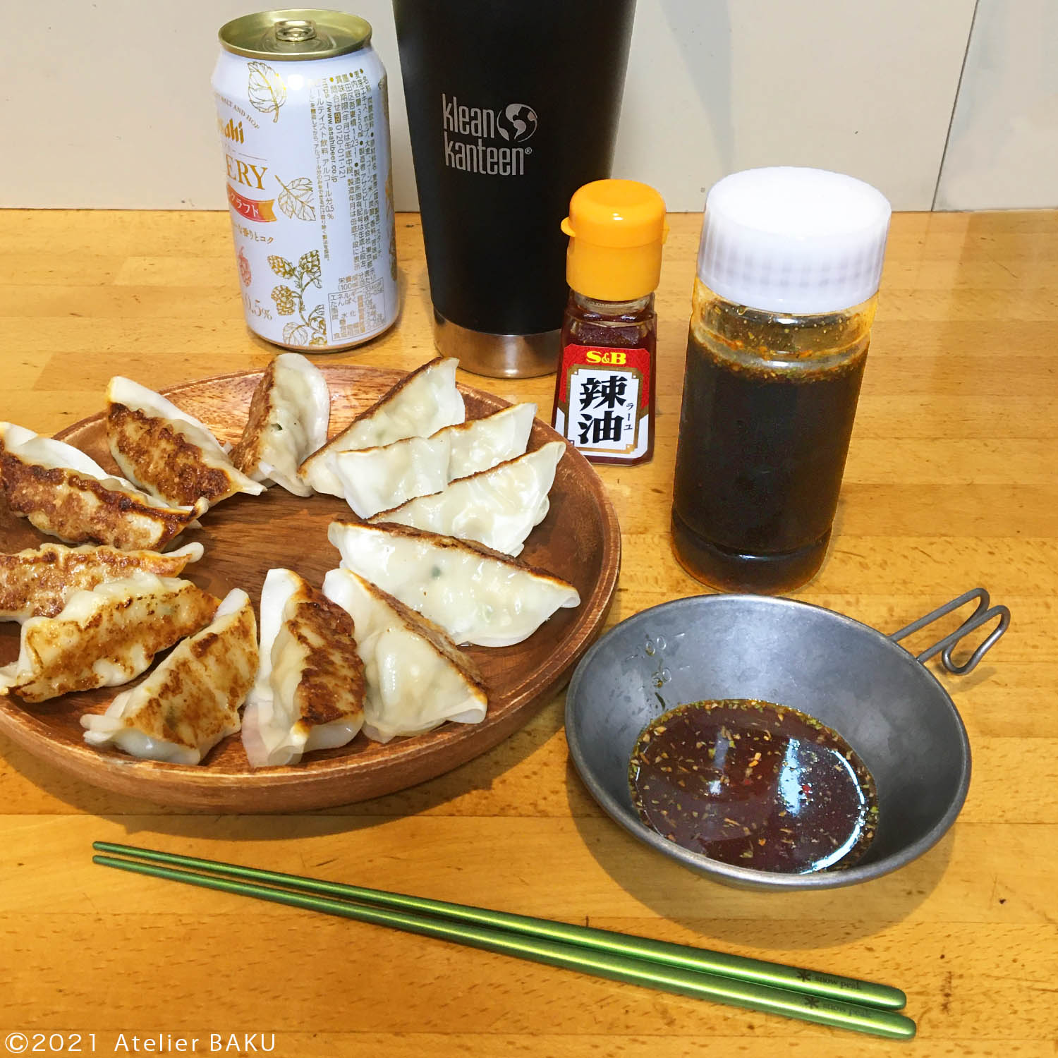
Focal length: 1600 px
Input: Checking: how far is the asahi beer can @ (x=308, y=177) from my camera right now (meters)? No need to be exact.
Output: Looks like 0.61 meters.
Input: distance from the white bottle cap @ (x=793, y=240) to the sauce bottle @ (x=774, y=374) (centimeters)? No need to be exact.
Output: Straight line: 5 centimeters.
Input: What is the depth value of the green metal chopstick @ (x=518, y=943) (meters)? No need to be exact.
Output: 0.43 meters, roughly.
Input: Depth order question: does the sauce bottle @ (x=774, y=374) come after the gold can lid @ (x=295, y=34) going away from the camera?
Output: no
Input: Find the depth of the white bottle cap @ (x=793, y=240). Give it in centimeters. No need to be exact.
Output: About 45 centimeters from the camera.
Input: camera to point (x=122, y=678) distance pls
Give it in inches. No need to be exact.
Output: It's about 19 inches away.
